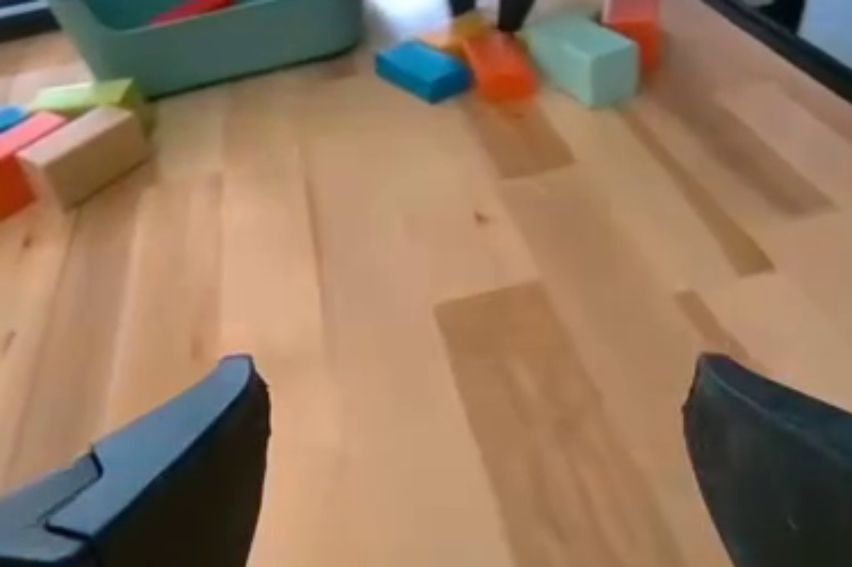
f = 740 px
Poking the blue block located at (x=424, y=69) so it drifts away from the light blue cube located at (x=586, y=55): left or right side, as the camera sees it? right
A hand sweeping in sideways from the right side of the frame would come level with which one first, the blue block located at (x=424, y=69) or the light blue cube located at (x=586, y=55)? the light blue cube
